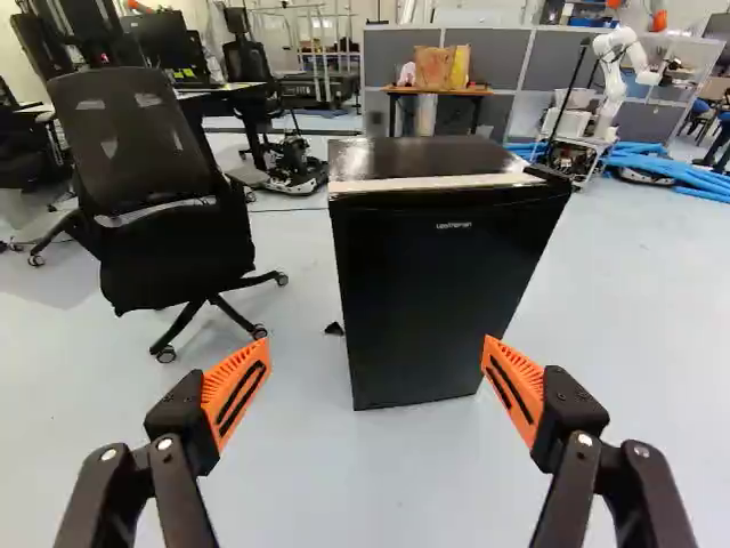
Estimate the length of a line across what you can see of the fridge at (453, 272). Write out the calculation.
Real span ≈ 44.7 cm
Opposite edges: (336, 270), (531, 274)
Span in the image = √((531 − 336)² + (274 − 270)²) = 195 px
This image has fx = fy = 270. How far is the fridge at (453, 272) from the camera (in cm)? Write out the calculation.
Distance from the camera = focal length × real span ÷ span in the image = 270 × 44.7 ÷ 195 = 61.9 cm
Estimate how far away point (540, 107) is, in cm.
282.7
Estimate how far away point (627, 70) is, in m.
2.115
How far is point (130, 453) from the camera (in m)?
0.102
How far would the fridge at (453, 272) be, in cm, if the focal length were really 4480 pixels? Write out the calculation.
Distance from the camera = focal length × real span ÷ span in the image = 4480 × 44.7 ÷ 195 = 1027.0 cm
